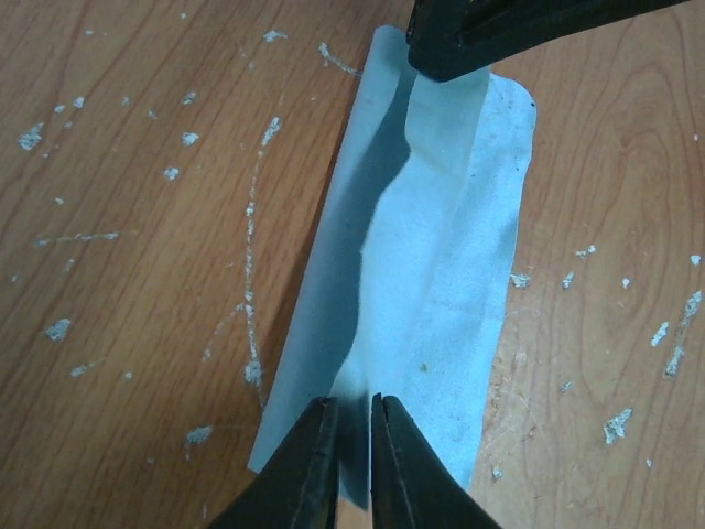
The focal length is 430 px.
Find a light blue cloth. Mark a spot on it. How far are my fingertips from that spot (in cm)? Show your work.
Where the fingertips would meet: at (354, 423), depth ≈ 9.5 cm
Light blue cloth: at (441, 243), depth ≈ 13.0 cm
Ahead = object depth - fingertip depth = 13.0 - 9.5 = 3.5 cm
Right of the fingertips ≈ 2.7 cm
Down from the fingertips ≈ -4.2 cm
Straight-line distance = sqrt(ahead^2 + right^2 + down^2) = sqrt(3.5^2 + 2.7^2 + (-4.2)^2) = 6.1 cm
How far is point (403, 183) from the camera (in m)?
0.127
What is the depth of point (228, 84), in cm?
13.5
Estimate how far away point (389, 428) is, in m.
0.076
